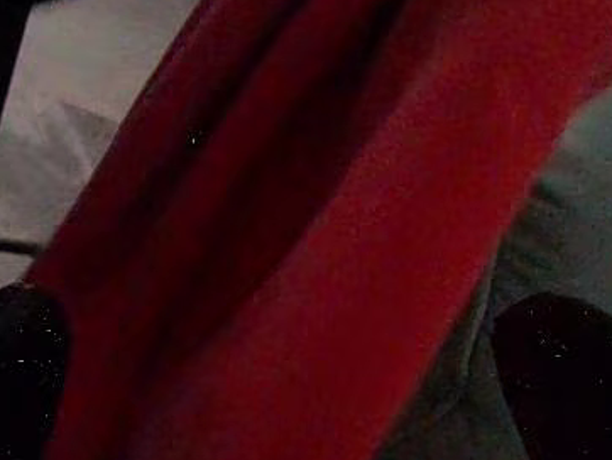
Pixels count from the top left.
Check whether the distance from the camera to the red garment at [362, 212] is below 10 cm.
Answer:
Yes.
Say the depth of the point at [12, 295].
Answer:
The point at [12, 295] is at a depth of 0.089 m.
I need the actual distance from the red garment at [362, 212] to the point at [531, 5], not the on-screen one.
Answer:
distance from the red garment at [362, 212] to the point at [531, 5] is roughly 0.035 m
